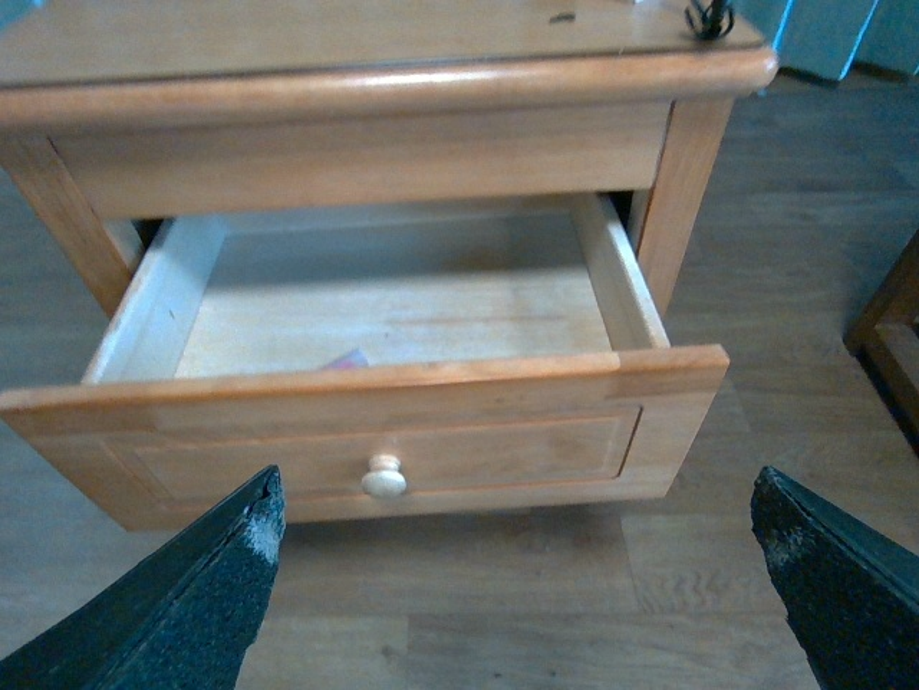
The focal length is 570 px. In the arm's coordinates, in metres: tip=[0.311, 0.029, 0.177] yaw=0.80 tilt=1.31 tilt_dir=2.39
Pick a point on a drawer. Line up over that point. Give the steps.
Drawer: pixel (158, 309)
Spot straight below the gripper: below the picture
Gap right in the picture ≈ -0.233 m
Gap up in the picture ≈ 0.249 m
Picture right, in the arm's axes = (cos(yaw), sin(yaw)) = (cos(0.80), sin(0.80)) = (0.697, 0.717)
Picture up, in the arm's axes = (-sin(yaw), cos(yaw)) = (-0.717, 0.697)
Move = gap right * picture right + gap up * picture up = -0.233 * (0.697, 0.717) + 0.249 * (-0.717, 0.697) = (-0.341, 0.006) m
Goal = tip + move = (0.311, 0.029) + (-0.341, 0.006) = (-0.030, 0.035) m
Length of the move = sqrt((-0.341)^2 + 0.006^2) = 0.341 m
Lined up before moving (within 0.02 m)? 0.341 >= 0.02, so no
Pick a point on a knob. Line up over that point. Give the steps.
Knob: pixel (384, 476)
Spot straight below the gripper: below the picture
Gap right in the picture ≈ -0.060 m
Gap up in the picture ≈ 0.121 m
Picture right, in the arm's axes = (cos(yaw), sin(yaw)) = (cos(0.80), sin(0.80)) = (0.697, 0.717)
Picture up, in the arm's axes = (-sin(yaw), cos(yaw)) = (-0.717, 0.697)
Move = gap right * picture right + gap up * picture up = -0.060 * (0.697, 0.717) + 0.121 * (-0.717, 0.697) = (-0.129, 0.041) m
Goal = tip + move = (0.311, 0.029) + (-0.129, 0.041) = (0.182, 0.070) m
Length of the move = sqrt((-0.129)^2 + 0.041^2) = 0.135 m
Lined up before moving (within 0.02 m)? 0.135 >= 0.02, so no
